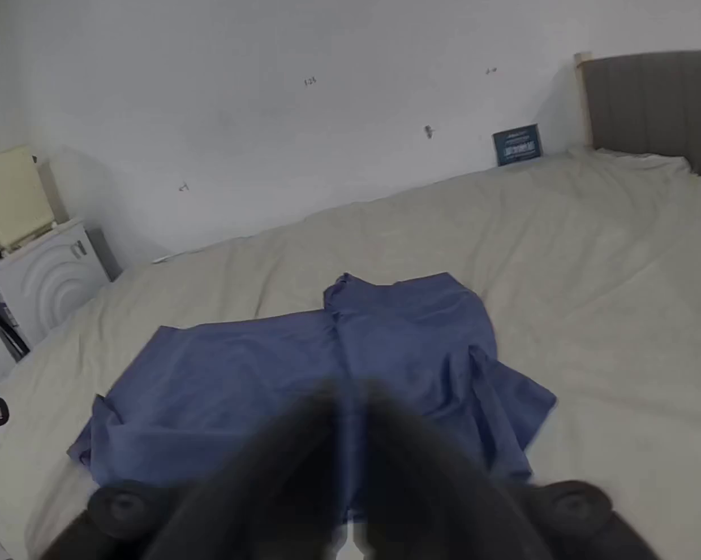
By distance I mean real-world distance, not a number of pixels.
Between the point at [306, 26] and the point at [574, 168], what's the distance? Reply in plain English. Approximately 955 millimetres.
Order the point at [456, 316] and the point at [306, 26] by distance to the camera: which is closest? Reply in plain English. It's the point at [456, 316].
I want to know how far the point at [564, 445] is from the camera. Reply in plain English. 228 millimetres from the camera.
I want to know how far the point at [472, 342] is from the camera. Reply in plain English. The depth is 359 millimetres.
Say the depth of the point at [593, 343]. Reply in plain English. It's about 298 millimetres away.
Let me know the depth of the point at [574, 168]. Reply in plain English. Looks like 705 millimetres.
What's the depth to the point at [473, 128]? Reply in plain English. The depth is 963 millimetres.
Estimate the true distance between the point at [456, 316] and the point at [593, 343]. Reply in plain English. About 178 millimetres, straight-line.
